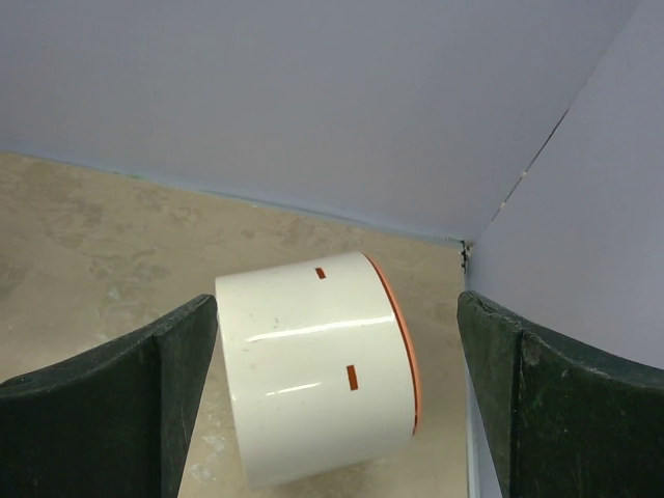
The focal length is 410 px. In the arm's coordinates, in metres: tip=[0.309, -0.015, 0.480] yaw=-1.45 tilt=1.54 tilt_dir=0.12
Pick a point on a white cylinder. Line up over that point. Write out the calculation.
White cylinder: at (322, 367)
Going straight down, the gripper lands at: (296, 450)
Error right in the image ≈ 0.017 m
Error up in the image ≈ 0.060 m
Image right, in the arm's axes = (cos(yaw), sin(yaw)) = (cos(-1.45), sin(-1.45)) = (0.121, -0.993)
Image up, in the arm's axes = (-sin(yaw), cos(yaw)) = (0.993, 0.121)
Move = error right * image right + error up * image up = 0.017 * (0.121, -0.993) + 0.060 * (0.993, 0.121) = (0.062, -0.010) m
Target = tip + move = (0.309, -0.015) + (0.062, -0.010) = (0.371, -0.025) m
Distance to move = sqrt(0.062^2 + (-0.010)^2) = 0.063 m
Lined up before moving (within 0.02 m)? 0.063 >= 0.02, so no
